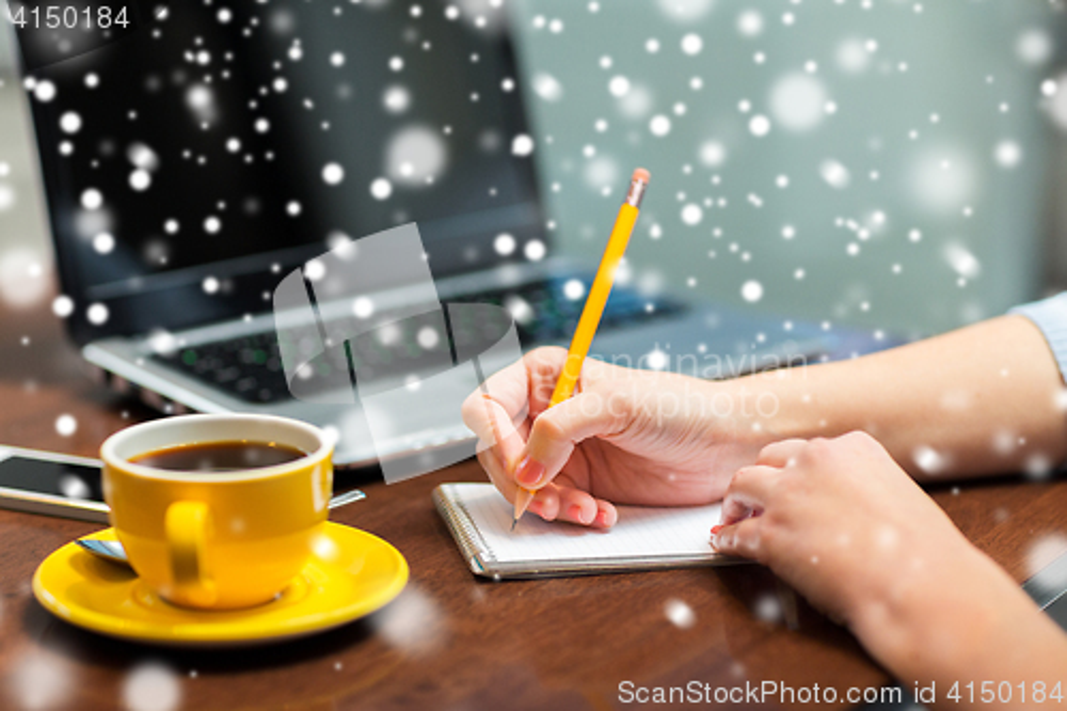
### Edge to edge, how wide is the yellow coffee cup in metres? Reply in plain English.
0.075 m wide.

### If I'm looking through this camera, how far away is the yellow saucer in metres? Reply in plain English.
The yellow saucer sits about 0.381 m away.

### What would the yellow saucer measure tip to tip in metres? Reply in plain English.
0.132 m or so.

